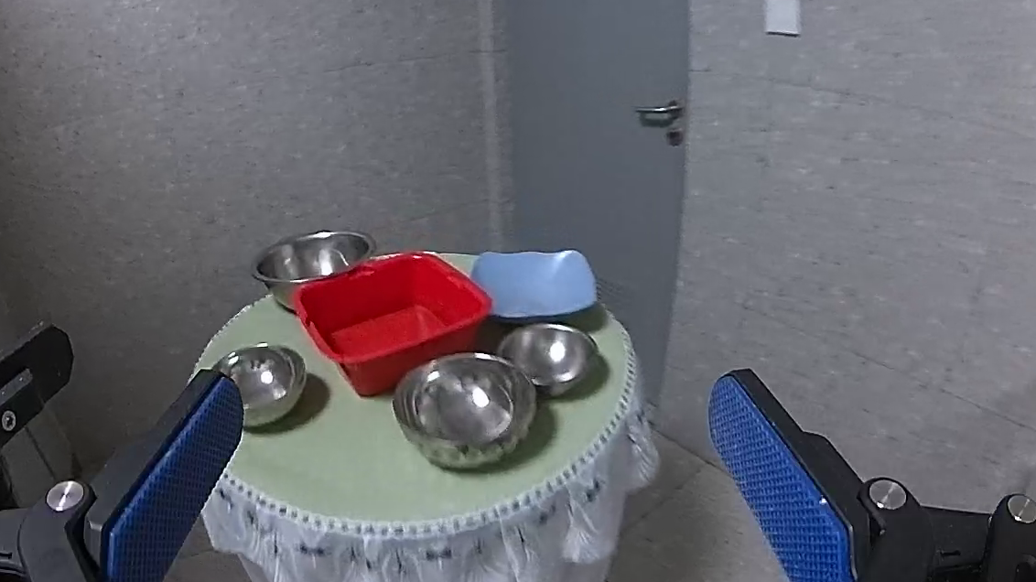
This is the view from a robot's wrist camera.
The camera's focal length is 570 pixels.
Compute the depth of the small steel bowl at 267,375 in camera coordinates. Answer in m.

I'd say 0.605 metres.

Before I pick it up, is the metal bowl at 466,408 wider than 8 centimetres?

yep

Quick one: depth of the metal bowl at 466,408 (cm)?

It's roughly 55.1 centimetres from the lens.

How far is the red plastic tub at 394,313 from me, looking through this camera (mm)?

Depth: 791 millimetres.

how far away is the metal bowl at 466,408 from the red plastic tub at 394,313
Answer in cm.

I get 26.8 centimetres.

